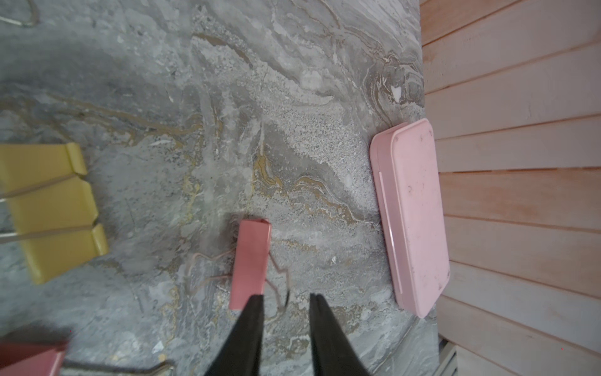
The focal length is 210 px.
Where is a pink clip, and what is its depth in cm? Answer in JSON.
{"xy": [250, 260], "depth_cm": 13.9}
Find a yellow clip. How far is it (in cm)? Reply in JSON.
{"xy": [48, 208], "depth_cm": 8.7}
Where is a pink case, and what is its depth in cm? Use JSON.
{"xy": [411, 215], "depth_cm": 22.0}
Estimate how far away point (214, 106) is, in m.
0.136
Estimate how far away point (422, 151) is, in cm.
22.9
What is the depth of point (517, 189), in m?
0.270
